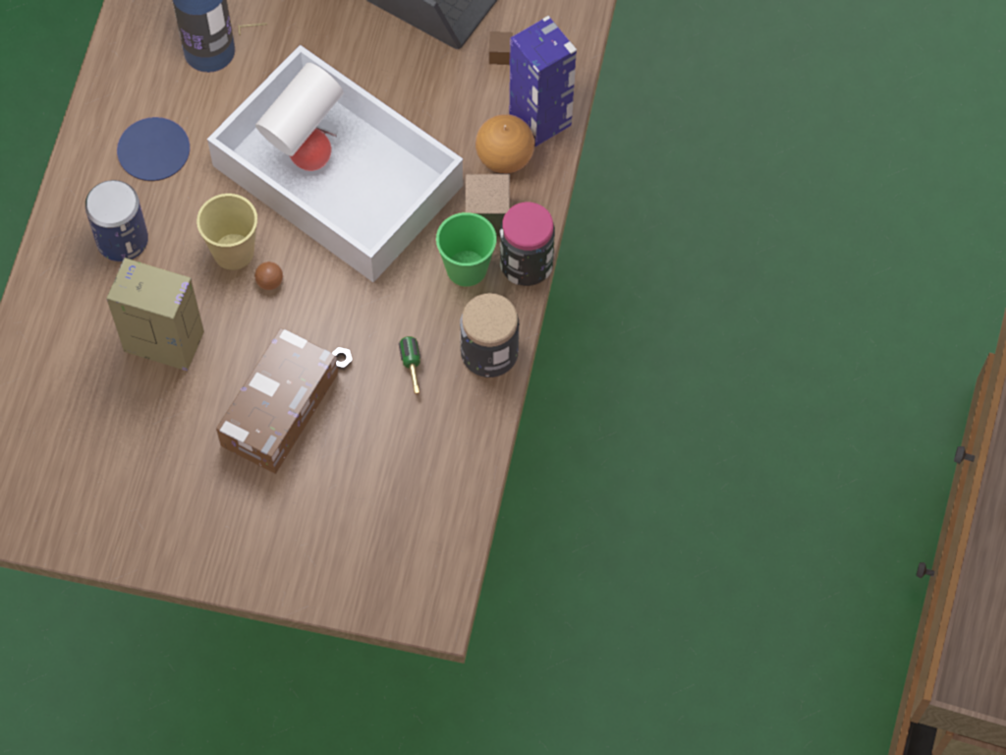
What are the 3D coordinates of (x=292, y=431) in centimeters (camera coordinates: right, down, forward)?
(-28.2, 7.2, 305.7)

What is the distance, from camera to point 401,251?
3219mm

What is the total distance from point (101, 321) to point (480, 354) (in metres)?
0.54

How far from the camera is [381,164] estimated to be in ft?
10.75

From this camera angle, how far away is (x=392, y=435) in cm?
310.4

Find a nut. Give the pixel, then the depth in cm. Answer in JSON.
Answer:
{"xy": [345, 354], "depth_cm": 314.4}

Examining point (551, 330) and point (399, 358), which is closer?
point (399, 358)

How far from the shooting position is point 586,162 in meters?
4.24

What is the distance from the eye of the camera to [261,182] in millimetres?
3196

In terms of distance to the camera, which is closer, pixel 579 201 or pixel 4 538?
pixel 4 538

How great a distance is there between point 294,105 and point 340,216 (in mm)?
181

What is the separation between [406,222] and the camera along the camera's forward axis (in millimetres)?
3166

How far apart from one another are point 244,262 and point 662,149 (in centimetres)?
127.4

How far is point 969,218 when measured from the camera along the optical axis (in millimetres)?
4197

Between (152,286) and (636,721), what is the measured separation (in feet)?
4.09

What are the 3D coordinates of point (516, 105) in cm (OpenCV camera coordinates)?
(1.9, -38.9, 326.9)

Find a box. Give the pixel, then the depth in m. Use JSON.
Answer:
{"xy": [487, 198], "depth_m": 3.183}

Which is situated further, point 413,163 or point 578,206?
point 578,206

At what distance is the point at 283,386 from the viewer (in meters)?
3.06
